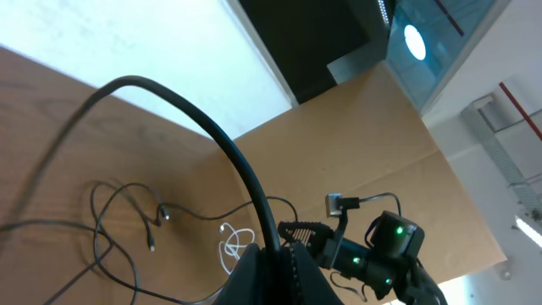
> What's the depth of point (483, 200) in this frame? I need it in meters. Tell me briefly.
Close to 2.799 m.
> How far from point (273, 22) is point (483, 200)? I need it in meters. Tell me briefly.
It's about 3.081 m.
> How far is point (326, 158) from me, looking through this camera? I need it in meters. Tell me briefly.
Its depth is about 1.088 m.
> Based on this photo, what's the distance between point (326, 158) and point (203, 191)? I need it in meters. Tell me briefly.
My estimate is 0.489 m.
